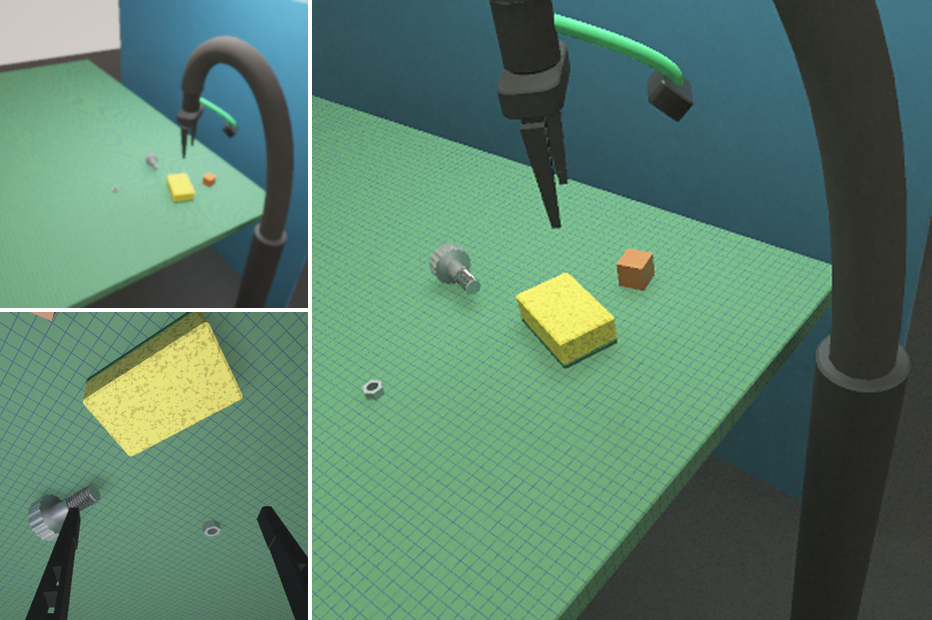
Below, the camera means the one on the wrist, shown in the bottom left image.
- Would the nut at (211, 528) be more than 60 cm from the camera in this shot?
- no
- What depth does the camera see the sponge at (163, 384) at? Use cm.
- about 22.9 cm
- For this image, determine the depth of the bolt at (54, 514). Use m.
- about 0.323 m
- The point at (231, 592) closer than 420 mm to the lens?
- no
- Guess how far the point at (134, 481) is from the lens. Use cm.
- about 34.3 cm
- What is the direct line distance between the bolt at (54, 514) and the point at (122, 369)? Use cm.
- about 17.5 cm
